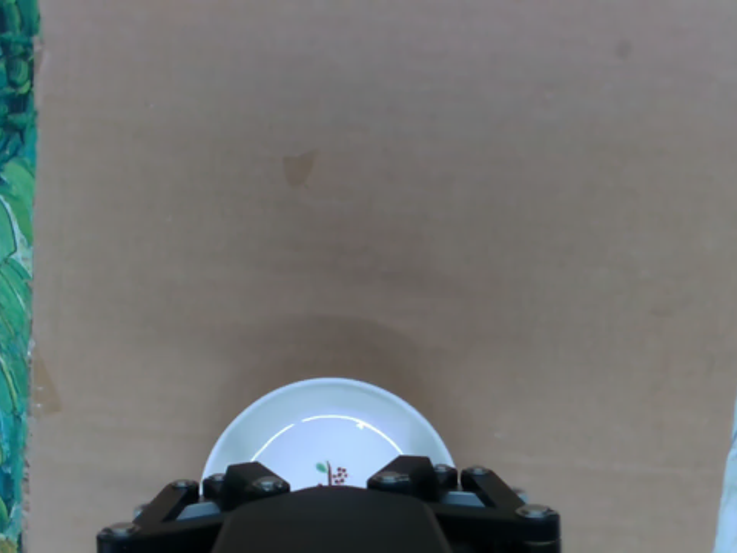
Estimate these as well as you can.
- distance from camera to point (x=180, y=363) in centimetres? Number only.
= 28.3
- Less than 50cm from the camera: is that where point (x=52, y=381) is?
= yes
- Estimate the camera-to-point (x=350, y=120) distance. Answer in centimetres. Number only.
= 27.4
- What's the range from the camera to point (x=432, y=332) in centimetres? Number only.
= 28.5
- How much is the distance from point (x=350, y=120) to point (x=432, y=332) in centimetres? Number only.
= 9.1
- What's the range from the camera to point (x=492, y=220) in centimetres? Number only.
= 28.0
